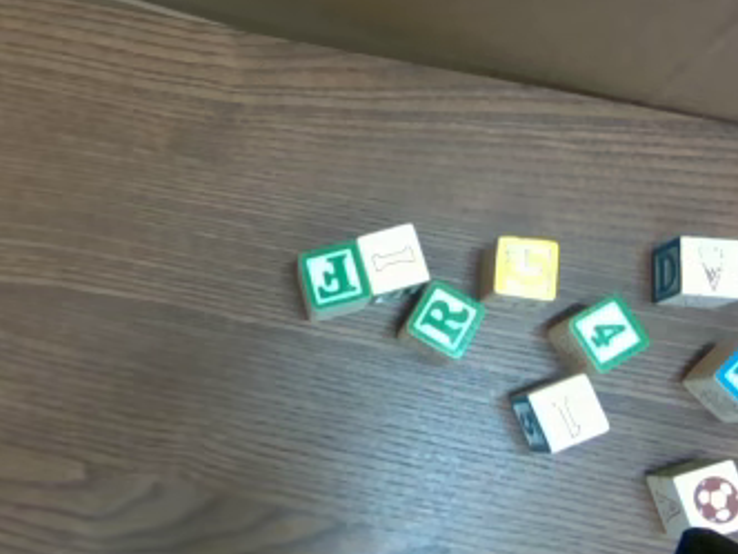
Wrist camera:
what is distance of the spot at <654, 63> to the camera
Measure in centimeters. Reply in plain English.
It's about 39.9 cm away.
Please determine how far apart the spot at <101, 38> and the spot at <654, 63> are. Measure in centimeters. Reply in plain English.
Roughly 30.2 cm.
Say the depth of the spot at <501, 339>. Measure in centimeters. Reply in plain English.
Depth: 39.1 cm.
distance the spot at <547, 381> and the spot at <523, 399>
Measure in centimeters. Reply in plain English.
Approximately 3.2 cm.
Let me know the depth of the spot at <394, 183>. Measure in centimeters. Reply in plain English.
Roughly 40.6 cm from the viewpoint.
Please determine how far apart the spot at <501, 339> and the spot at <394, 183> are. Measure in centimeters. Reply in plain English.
I'd say 10.2 cm.
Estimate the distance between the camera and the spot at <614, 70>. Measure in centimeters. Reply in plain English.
Roughly 41.1 cm.
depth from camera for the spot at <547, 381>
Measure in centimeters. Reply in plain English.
The depth is 38.9 cm.
